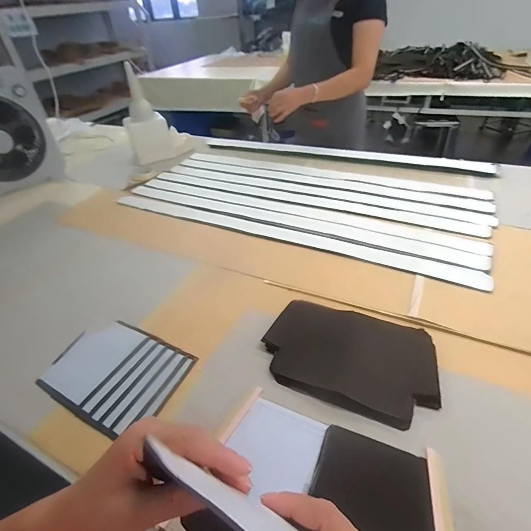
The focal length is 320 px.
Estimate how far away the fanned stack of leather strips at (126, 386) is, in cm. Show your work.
Opposite edges: (149, 333), (84, 422)
Real span: about 19.6 cm
Span in the image = sqrt((149 - 84)^2 + (422 - 333)^2) = 110 px
Depth = focal length * real span / span in the image = 320 * 19.6 / 110 = 57.0 cm
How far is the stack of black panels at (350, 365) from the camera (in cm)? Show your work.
Opposite edges: (260, 340), (441, 408)
Real span: about 34.2 cm
Span in the image = sqrt((441 - 260)^2 + (408 - 340)^2) = 193 px
Depth = focal length * real span / span in the image = 320 * 34.2 / 193 = 56.7 cm
